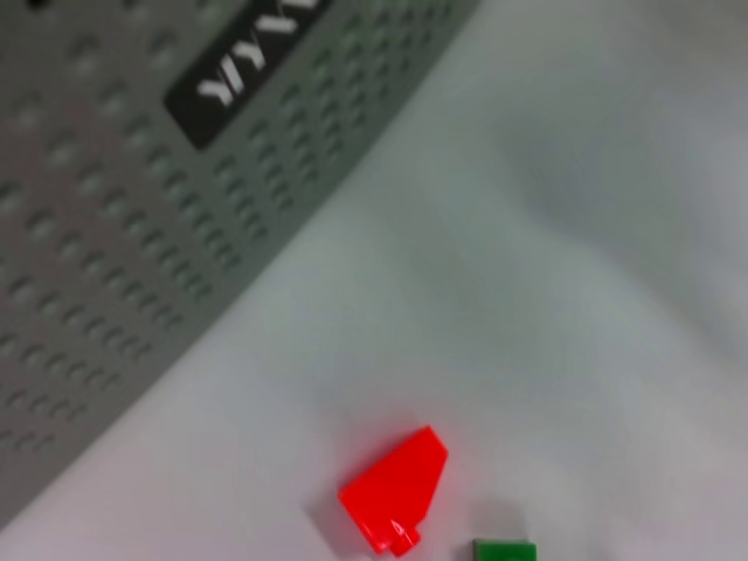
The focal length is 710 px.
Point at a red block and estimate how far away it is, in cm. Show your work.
Position in the image: (388, 499)
Opposite edges: (361, 530), (442, 468)
Size in the image = sqrt((442 - 361)**2 + (530 - 468)**2) = 102 px
Actual size ~ 2.7 cm
Distance = focal length * actual size / size in the image = 710 * 2.7 / 102 = 18.8 cm
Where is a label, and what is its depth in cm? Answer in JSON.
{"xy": [219, 84], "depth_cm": 12.4}
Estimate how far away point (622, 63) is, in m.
0.237
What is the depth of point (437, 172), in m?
0.228
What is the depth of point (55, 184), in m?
0.107
